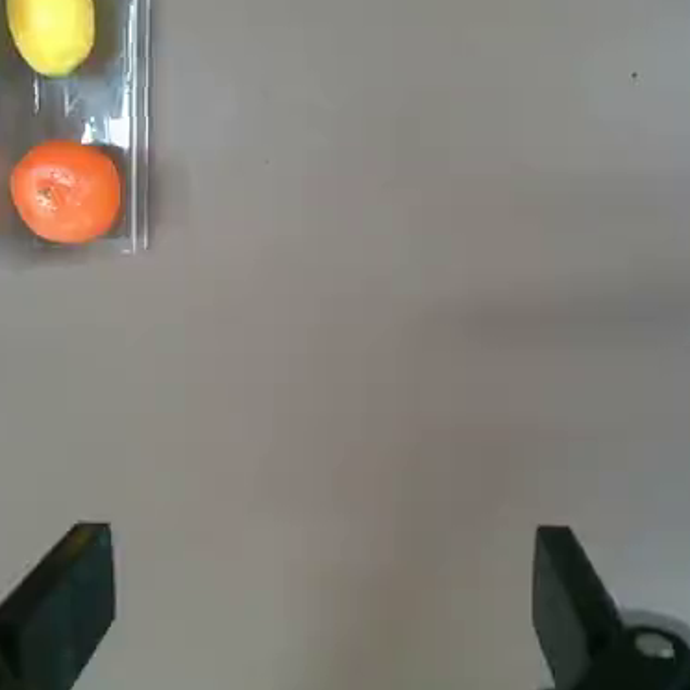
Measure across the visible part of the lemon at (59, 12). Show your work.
Actual size ≈ 5.4 cm
Opposite edges: (8, 12), (93, 12)
Size in the image = 93 - 8 = 85 px
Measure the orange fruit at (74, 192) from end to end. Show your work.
Actual size ≈ 7.3 cm
Opposite edges: (12, 192), (121, 192)
Size in the image = 121 - 12 = 109 px
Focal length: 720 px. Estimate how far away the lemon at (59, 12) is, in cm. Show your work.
Distance from the camera = focal length × actual size / size in the image = 720 × 5.4 / 85 = 45.7 cm
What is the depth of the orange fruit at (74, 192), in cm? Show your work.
Distance from the camera = focal length × actual size / size in the image = 720 × 7.3 / 109 = 48.2 cm
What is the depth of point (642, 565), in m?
0.643
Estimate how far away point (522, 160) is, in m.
0.568
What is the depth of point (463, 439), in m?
0.618
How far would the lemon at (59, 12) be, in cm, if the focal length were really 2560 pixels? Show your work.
Distance from the camera = focal length × actual size / size in the image = 2560 × 5.4 / 85 = 162.6 cm
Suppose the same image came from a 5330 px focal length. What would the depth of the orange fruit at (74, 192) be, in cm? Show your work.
Distance from the camera = focal length × actual size / size in the image = 5330 × 7.3 / 109 = 357.0 cm
